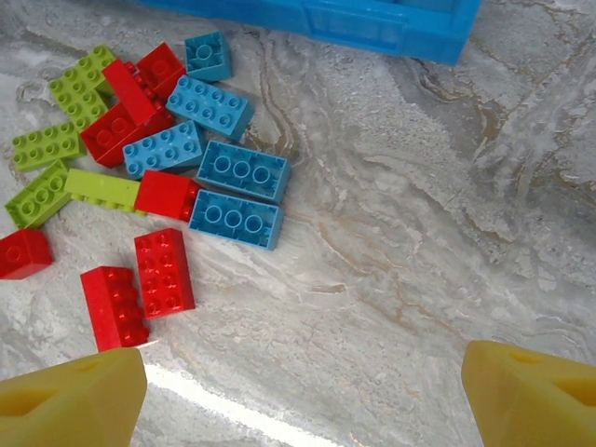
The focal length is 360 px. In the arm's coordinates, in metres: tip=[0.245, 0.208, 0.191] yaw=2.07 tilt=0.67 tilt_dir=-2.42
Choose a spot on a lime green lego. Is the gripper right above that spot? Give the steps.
Lime green lego: pixel (44, 196)
Going straight down, the gripper lands at: (344, 322)
Gap right in the image ≈ -0.254 m
Gap up in the image ≈ 0.109 m
Image right, in the arm's axes = (cos(yaw), sin(yaw)) = (cos(2.07), sin(2.07)) = (-0.479, 0.878)
Image up, in the arm's axes = (-sin(yaw), cos(yaw)) = (-0.878, -0.479)
Move = gap right × image right + gap up × image up = -0.254 × (-0.479, 0.878) + 0.109 × (-0.878, -0.479) = (0.026, -0.275) m
Target = tip + move = (0.245, 0.208) + (0.026, -0.275) = (0.271, -0.067) m
Distance to move = √(0.026² + (-0.275)²) = 0.276 m
Lined up (within 0.02 m)? 0.276 ≥ 0.02, so no
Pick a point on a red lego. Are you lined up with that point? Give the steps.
Red lego: pixel (166, 289)
Going straight down, the gripper lands at: (344, 322)
Gap right in the image ≈ -0.129 m
Gap up in the image ≈ 0.026 m
Image right, in the arm's axes = (cos(yaw), sin(yaw)) = (cos(2.07), sin(2.07)) = (-0.479, 0.878)
Image up, in the arm's axes = (-sin(yaw), cos(yaw)) = (-0.878, -0.479)
Move = gap right × image right + gap up × image up = -0.129 × (-0.479, 0.878) + 0.026 × (-0.878, -0.479) = (0.039, -0.126) m
Target = tip + move = (0.245, 0.208) + (0.039, -0.126) = (0.284, 0.082) m
Distance to move = √(0.039² + (-0.126)²) = 0.132 m
Lined up (within 0.02 m)? 0.132 ≥ 0.02, so no
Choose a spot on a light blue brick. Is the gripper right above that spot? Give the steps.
Light blue brick: pixel (251, 223)
Going straight down, the gripper lands at: (344, 322)
Gap right in the image ≈ -0.064 m
Gap up in the image ≈ 0.073 m
Image right, in the arm's axes = (cos(yaw), sin(yaw)) = (cos(2.07), sin(2.07)) = (-0.479, 0.878)
Image up, in the arm's axes = (-sin(yaw), cos(yaw)) = (-0.878, -0.479)
Move = gap right × image right + gap up × image up = -0.064 × (-0.479, 0.878) + 0.073 × (-0.878, -0.479) = (-0.033, -0.091) m
Target = tip + move = (0.245, 0.208) + (-0.033, -0.091) = (0.212, 0.117) m
Distance to move = √((-0.033)² + (-0.091)²) = 0.097 m
Lined up (within 0.02 m)? 0.097 ≥ 0.02, so no
